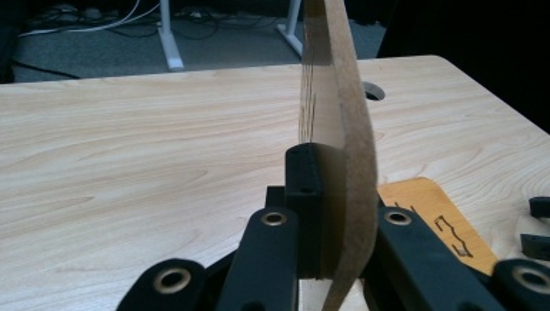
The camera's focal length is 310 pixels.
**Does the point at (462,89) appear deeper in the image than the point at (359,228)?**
yes

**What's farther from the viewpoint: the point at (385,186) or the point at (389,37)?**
the point at (389,37)

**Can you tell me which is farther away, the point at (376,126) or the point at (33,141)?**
the point at (376,126)

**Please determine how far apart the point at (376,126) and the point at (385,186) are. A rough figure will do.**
~108 millimeters

